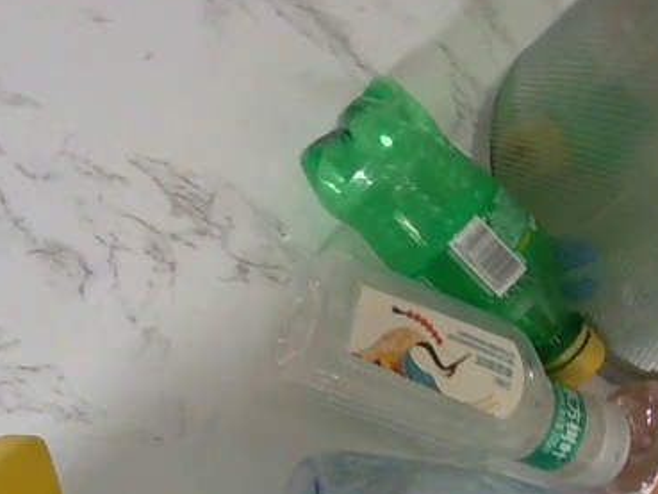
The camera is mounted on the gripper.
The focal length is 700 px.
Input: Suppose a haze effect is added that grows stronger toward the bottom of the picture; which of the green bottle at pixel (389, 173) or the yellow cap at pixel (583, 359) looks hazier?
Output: the yellow cap
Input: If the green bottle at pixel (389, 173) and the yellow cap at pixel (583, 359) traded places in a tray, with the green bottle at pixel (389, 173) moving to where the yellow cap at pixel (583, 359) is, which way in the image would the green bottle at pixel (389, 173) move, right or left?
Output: right
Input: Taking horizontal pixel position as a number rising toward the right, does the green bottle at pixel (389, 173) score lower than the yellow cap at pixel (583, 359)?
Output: yes
